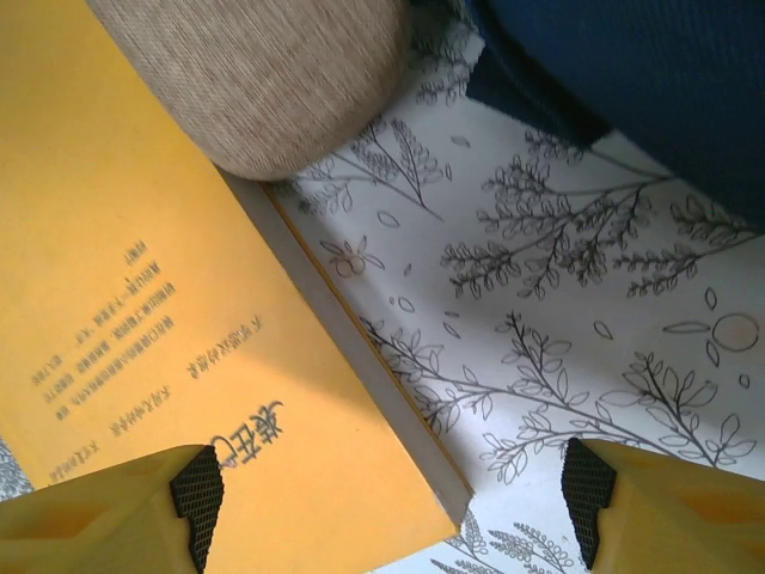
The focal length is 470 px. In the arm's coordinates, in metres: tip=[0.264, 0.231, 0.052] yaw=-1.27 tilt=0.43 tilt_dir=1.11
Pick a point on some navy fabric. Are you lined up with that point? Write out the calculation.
Navy fabric: at (667, 72)
Spot straight below the gripper: (434, 394)
Error right in the picture ≈ 0.044 m
Error up in the picture ≈ 0.069 m
Picture right, in the arm's axes = (cos(yaw), sin(yaw)) = (cos(-1.27), sin(-1.27)) = (0.296, -0.955)
Picture up, in the arm's axes = (-sin(yaw), cos(yaw)) = (0.955, 0.296)
Move = error right × picture right + error up × picture up = 0.044 × (0.296, -0.955) + 0.069 × (0.955, 0.296) = (0.079, -0.022) m
Target = tip + move = (0.264, 0.231) + (0.079, -0.022) = (0.343, 0.209) m
Distance to move = √(0.079² + (-0.022)²) = 0.082 m
Lined up (within 0.02 m)? 0.082 ≥ 0.02, so no
